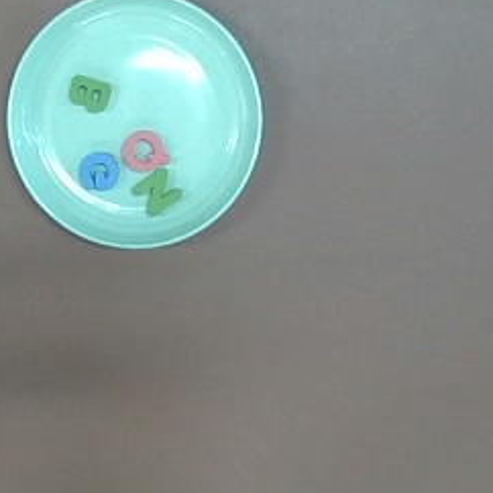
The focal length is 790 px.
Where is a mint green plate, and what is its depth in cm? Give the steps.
Pixel: (133, 100)
Edges: (9, 119), (261, 119)
Span in the image = 261 - 9 = 252 px
Real span ≈ 19.7 cm
Distance = focal length · real span / span in the image = 790 · 19.7 / 252 = 61.8 cm
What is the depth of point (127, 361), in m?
0.678
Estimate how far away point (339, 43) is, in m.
0.617
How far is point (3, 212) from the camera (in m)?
0.656
